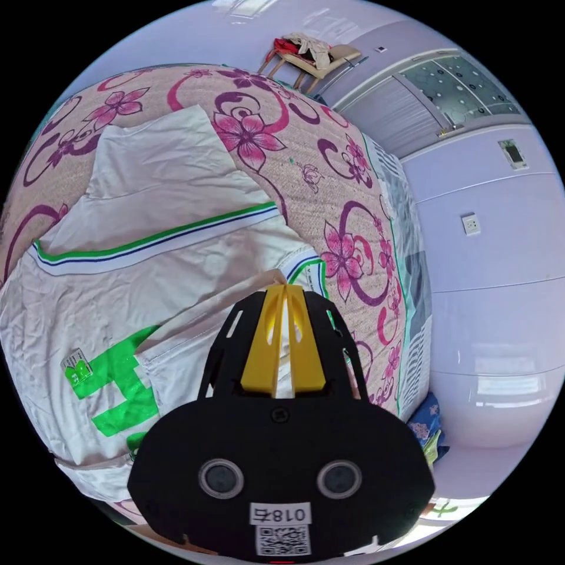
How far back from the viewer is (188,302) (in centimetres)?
16.3

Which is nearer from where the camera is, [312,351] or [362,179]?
[312,351]

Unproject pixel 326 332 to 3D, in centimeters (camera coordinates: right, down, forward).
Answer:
(2.1, 2.2, 8.0)

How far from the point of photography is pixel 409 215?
24.38 inches

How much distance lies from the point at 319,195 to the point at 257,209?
0.146 meters

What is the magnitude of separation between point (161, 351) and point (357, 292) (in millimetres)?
332

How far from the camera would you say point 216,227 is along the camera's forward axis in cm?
17.8

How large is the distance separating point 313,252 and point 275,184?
0.407 feet

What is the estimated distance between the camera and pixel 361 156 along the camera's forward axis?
0.401 m

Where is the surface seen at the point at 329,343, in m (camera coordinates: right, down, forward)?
(0.021, 0.026, 0.075)

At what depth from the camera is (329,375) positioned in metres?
0.061

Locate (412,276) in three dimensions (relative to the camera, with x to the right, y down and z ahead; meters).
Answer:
(0.513, -0.046, 0.551)

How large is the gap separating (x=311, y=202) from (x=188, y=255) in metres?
0.212

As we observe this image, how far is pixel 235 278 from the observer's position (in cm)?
19.2

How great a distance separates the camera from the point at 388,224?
1.469 ft

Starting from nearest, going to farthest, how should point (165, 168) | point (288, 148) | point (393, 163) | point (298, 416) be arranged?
point (298, 416), point (165, 168), point (288, 148), point (393, 163)

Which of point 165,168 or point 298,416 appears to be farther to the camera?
point 165,168

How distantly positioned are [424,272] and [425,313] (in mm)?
204

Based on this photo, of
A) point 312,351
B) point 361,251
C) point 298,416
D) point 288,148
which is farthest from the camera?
point 361,251

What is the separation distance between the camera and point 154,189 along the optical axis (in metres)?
0.139

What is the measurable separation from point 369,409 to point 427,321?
0.983 metres

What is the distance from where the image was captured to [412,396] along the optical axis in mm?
623

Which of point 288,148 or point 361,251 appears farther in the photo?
point 361,251
